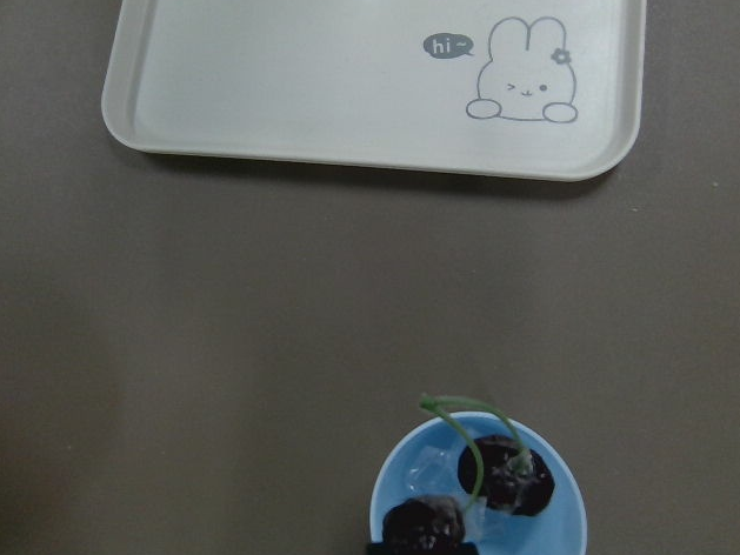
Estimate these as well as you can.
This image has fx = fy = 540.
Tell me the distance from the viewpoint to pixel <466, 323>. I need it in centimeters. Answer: I'd estimate 28.6 cm.
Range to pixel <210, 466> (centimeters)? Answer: About 29.5 cm.
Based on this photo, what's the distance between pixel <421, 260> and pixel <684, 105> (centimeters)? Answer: 16.1 cm or so.
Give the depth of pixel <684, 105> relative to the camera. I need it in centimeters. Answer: Roughly 28.6 cm from the viewpoint.
